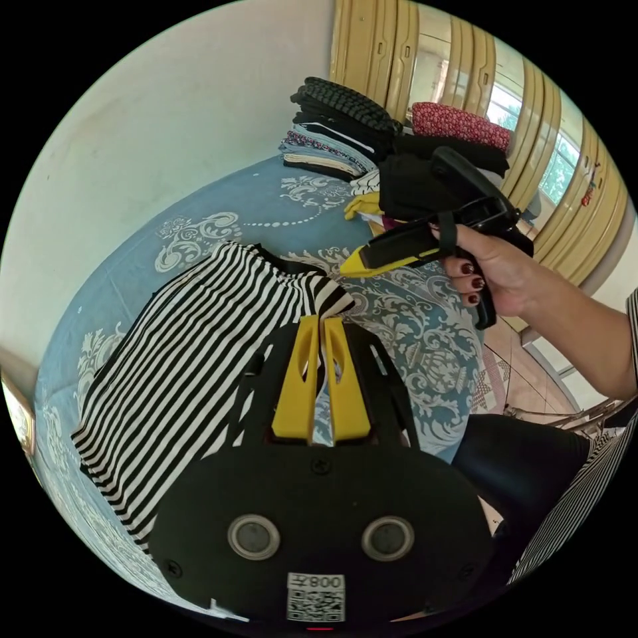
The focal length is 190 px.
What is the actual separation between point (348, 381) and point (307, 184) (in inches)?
26.74

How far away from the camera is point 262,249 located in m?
0.32

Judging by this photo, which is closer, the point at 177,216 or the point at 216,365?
the point at 216,365

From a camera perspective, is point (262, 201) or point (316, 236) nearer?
point (316, 236)

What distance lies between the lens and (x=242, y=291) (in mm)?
293

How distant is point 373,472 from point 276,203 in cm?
58.4

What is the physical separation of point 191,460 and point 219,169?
0.95 m

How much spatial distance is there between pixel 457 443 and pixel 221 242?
58.6 cm

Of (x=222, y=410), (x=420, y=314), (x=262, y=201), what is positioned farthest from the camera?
(x=262, y=201)

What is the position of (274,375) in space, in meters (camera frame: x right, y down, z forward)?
(-0.021, 0.023, 0.081)

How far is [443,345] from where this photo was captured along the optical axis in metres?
0.27

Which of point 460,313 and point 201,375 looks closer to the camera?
point 201,375

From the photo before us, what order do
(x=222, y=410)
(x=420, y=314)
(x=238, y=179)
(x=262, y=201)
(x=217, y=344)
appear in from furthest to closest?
(x=238, y=179) → (x=262, y=201) → (x=420, y=314) → (x=217, y=344) → (x=222, y=410)

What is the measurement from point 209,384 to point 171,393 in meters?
0.07

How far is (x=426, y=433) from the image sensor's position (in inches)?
8.08

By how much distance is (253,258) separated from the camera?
1.006 ft

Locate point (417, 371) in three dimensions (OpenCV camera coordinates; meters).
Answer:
(0.143, 0.070, 0.250)

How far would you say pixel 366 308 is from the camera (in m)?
0.30

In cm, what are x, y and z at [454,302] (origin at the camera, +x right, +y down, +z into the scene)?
(26.7, -4.3, 31.5)

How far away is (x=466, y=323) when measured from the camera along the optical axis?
29.4cm

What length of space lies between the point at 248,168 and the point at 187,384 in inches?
35.21

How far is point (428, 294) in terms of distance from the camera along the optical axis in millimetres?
323

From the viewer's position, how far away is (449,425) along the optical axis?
0.21 m
